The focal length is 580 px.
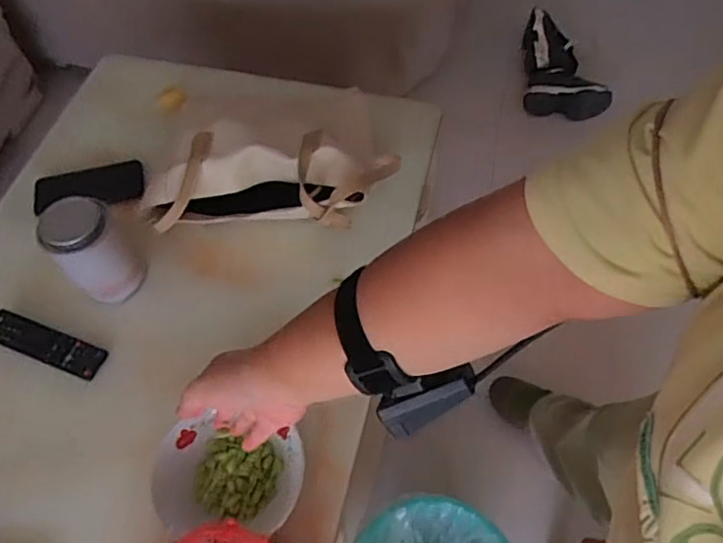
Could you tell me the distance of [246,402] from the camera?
42.3cm

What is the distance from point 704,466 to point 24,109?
1.845m

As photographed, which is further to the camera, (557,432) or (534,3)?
(534,3)

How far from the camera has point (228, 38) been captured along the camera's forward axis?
58.79 inches

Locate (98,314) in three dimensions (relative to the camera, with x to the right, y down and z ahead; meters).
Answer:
(-0.367, 0.061, 0.842)

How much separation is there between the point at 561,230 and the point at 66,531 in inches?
26.81

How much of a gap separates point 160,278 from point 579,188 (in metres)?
0.697

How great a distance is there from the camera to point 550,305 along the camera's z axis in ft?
1.040

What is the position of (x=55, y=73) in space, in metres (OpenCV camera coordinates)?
(-0.852, -0.555, 1.685)

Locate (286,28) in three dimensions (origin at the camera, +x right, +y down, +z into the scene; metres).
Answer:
(-0.180, -0.595, 1.440)

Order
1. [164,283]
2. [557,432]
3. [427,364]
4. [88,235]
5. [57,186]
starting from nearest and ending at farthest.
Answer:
[427,364] → [88,235] → [164,283] → [57,186] → [557,432]

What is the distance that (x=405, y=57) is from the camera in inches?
64.84

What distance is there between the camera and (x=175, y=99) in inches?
38.60

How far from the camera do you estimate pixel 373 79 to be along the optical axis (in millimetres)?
1689

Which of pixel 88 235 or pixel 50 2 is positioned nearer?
pixel 88 235

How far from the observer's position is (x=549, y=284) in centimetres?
30.7

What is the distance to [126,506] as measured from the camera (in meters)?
0.708

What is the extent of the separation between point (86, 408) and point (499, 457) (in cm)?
74.9

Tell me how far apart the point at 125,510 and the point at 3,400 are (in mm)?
237

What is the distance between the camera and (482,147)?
1.637m

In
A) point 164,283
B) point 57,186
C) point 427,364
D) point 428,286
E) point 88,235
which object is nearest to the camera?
point 428,286

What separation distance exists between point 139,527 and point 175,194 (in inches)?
17.20

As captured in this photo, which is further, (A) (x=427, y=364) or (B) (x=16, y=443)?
(B) (x=16, y=443)
